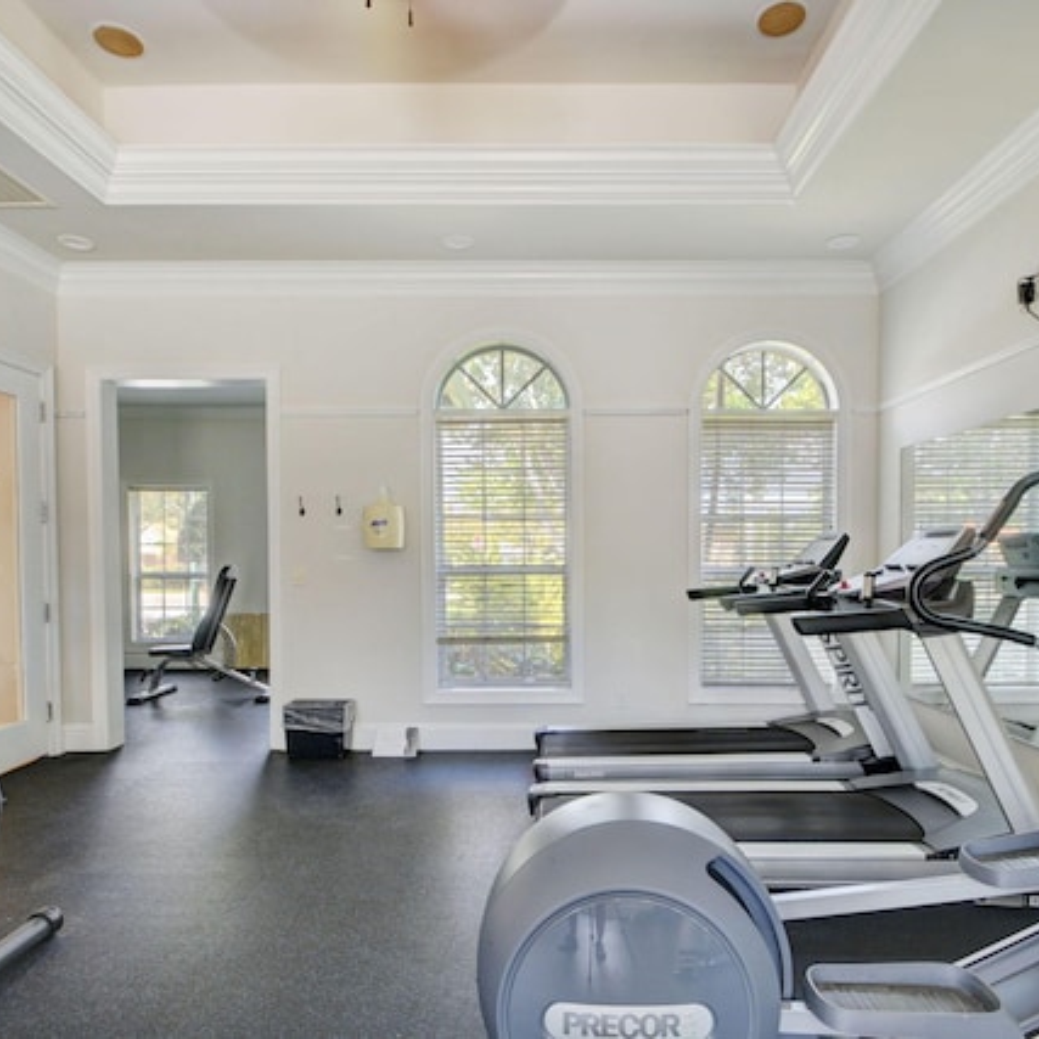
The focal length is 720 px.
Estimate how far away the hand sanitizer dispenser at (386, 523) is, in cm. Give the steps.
Edges: (384, 488), (384, 551)
True size ~ 37.8 cm
Size in pixels = 551 - 488 = 63 px
Depth = focal length * true size / size in pixels = 720 * 37.8 / 63 = 432.0 cm
